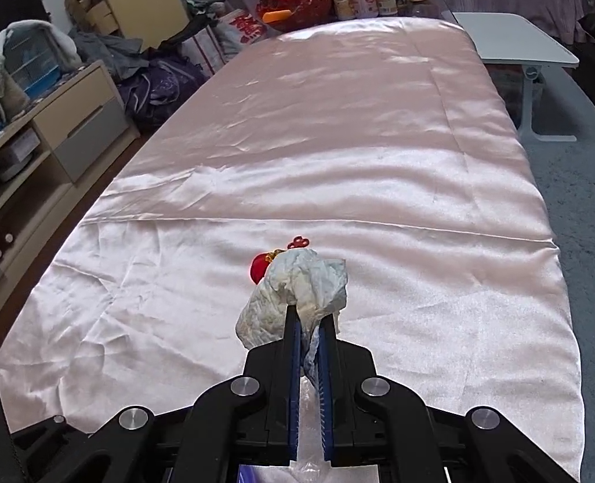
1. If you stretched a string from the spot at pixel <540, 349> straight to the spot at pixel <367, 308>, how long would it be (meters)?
approximately 0.116 m
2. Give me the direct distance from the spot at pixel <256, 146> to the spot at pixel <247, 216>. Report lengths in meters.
approximately 0.125 m
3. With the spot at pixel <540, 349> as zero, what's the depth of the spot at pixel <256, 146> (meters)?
approximately 0.240 m
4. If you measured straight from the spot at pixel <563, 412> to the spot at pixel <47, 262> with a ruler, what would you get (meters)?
approximately 1.503 m
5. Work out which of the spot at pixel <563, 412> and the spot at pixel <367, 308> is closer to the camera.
the spot at pixel <563, 412>
